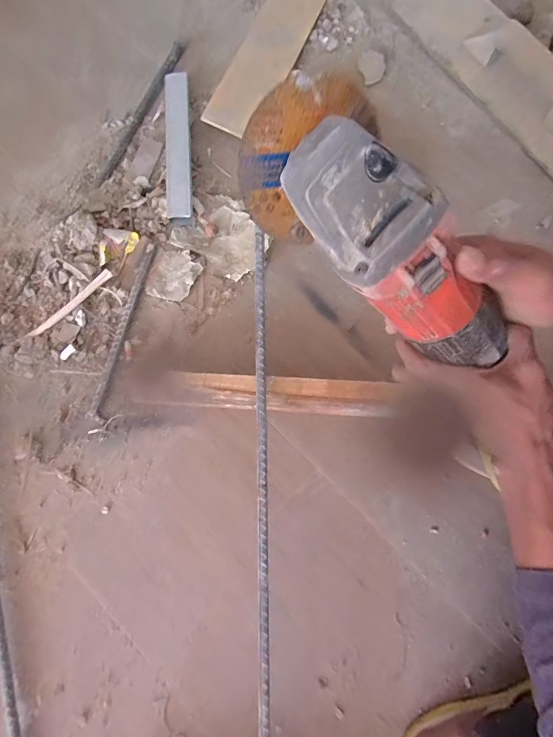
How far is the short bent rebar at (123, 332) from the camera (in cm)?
53.2
